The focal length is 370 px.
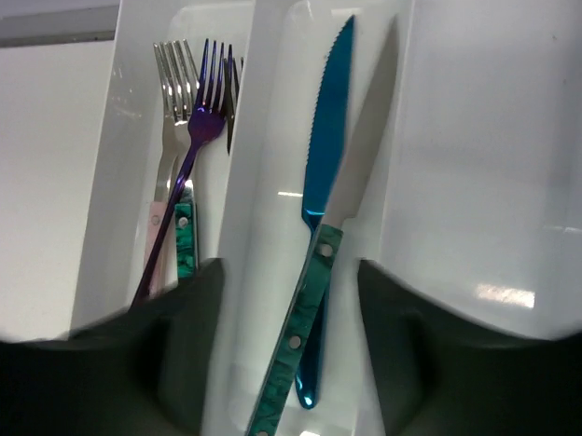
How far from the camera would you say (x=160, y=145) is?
242 mm

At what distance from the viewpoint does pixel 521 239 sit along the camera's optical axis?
6.78 inches

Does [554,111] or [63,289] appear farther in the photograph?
[63,289]

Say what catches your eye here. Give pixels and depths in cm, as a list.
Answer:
- blue knife [325, 124]: 20.5 cm
- white tray [256, 133]: 21.0 cm
- forks [172, 87]: 23.6 cm

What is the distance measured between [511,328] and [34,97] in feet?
1.207

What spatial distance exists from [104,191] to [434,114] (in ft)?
0.634

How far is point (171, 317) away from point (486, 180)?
161mm

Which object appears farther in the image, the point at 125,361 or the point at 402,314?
the point at 402,314

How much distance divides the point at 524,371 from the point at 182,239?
8.09 inches

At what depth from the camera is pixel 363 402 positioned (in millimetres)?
188

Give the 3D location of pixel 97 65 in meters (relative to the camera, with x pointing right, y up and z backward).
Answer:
(-0.147, 0.115, -0.274)

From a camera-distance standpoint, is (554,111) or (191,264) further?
(191,264)

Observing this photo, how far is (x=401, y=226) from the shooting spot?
19.0cm

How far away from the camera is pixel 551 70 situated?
172 millimetres

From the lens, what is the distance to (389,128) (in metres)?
0.194

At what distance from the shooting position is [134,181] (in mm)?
241

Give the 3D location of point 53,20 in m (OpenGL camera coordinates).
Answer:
(-0.192, 0.160, -0.292)

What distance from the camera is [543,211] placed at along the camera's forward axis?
0.170 metres
